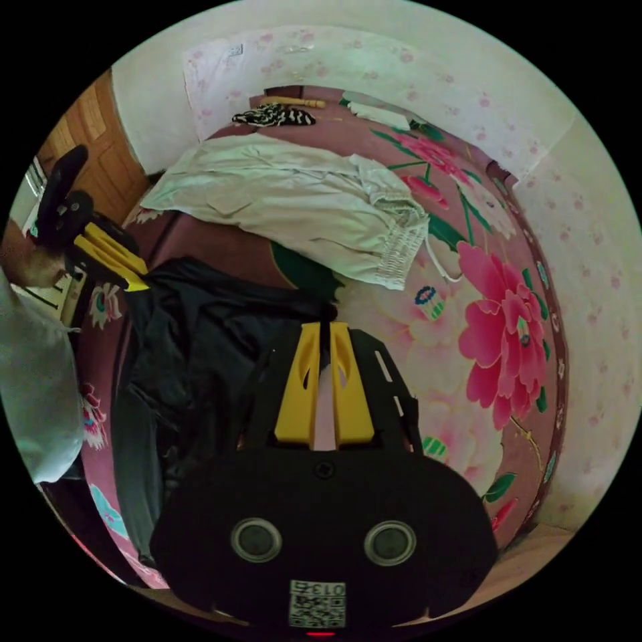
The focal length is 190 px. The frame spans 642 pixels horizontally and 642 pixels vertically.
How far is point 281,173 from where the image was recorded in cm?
37.5

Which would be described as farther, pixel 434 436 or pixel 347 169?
pixel 347 169

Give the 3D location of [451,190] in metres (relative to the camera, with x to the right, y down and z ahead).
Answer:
(0.542, -0.565, 0.547)

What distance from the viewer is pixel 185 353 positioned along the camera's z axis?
24.0 centimetres

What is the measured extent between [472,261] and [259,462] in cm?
65.6

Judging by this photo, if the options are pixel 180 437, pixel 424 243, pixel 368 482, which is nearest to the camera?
pixel 368 482

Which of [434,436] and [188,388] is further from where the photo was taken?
[434,436]

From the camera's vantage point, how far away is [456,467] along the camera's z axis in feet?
0.923

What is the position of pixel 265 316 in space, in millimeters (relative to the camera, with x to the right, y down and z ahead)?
(-87, -14, 281)

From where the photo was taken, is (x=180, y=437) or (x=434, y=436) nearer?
(x=180, y=437)

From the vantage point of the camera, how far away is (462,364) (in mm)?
344

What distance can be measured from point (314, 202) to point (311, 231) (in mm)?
85

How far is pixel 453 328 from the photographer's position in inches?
14.23

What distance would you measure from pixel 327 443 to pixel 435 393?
0.230m

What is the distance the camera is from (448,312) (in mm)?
369

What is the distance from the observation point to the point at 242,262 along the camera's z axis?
314 millimetres

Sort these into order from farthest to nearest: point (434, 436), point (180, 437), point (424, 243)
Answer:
1. point (424, 243)
2. point (434, 436)
3. point (180, 437)

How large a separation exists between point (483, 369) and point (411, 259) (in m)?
0.322

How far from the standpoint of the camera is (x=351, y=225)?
0.363 m

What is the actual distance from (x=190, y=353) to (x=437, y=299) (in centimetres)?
48.9

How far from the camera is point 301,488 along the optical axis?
40mm

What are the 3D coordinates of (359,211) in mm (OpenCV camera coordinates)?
(84, -257, 374)

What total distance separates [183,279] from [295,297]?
0.205 meters
